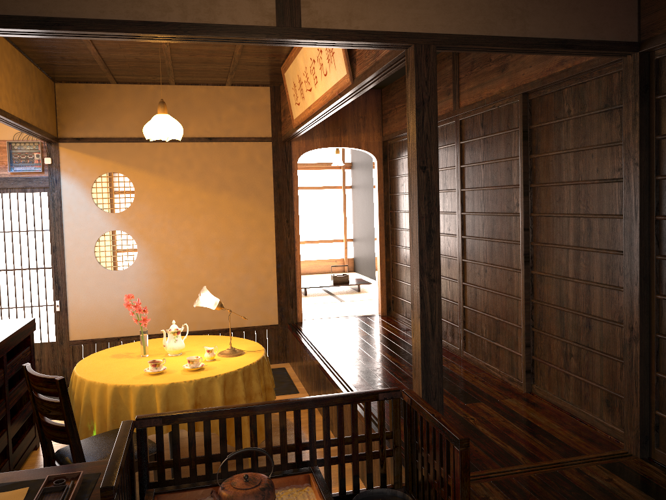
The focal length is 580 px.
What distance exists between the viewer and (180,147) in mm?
6044

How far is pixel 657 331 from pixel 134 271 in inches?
190

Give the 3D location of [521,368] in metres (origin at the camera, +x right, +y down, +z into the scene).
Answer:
(1.30, 0.93, 3.96)

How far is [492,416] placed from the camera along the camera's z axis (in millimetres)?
3499

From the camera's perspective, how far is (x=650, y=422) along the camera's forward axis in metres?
2.88

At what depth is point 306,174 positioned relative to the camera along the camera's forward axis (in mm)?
14993

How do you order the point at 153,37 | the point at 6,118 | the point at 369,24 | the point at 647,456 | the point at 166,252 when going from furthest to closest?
the point at 166,252 > the point at 6,118 > the point at 647,456 > the point at 369,24 > the point at 153,37

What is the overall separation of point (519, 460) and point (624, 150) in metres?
1.64

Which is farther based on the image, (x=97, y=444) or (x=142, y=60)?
(x=142, y=60)

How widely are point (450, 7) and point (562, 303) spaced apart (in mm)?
1966

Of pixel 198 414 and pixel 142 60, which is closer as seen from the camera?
pixel 198 414

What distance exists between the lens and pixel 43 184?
18.8ft

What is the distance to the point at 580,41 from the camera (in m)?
2.70

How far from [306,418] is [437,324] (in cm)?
250

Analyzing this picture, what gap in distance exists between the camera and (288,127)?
5.85 meters

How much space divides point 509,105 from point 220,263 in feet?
11.5

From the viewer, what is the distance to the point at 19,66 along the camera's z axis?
4577 millimetres

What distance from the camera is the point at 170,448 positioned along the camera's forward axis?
12.0 ft

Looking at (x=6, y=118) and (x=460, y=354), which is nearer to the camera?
(x=6, y=118)

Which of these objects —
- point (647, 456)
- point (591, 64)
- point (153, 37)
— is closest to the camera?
point (153, 37)

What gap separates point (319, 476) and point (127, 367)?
219 cm

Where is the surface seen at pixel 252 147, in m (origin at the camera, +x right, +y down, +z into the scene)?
(-0.87, -0.93, 6.22)

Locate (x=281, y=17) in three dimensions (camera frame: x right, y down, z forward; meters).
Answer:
(-0.21, -0.89, 2.37)
